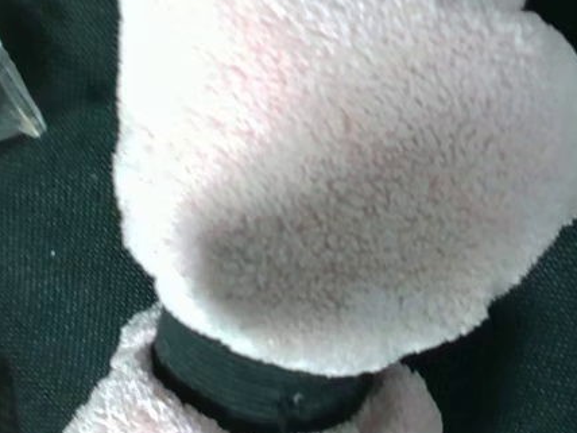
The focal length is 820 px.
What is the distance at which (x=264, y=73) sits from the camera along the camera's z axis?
136 millimetres

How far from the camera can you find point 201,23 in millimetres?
138

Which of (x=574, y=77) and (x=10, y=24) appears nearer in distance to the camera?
(x=574, y=77)

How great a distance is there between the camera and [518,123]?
0.477 ft

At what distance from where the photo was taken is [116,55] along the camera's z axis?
0.709 feet

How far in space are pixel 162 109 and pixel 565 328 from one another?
0.137 m

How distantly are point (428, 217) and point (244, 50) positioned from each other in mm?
44

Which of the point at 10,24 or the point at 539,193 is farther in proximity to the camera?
the point at 10,24

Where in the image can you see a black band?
[252,389]

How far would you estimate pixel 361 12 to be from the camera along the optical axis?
0.436ft

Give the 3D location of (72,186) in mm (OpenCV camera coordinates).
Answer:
(-61, -8, 233)

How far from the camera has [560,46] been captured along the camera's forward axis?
0.152m

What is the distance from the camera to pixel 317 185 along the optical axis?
141mm

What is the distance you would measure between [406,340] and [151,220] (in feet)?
0.179

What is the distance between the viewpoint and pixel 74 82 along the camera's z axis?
221 millimetres

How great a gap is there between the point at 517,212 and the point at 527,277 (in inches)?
2.95

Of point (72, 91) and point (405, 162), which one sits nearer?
point (405, 162)

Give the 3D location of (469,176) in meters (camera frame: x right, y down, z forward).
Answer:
(0.032, -0.007, 0.145)
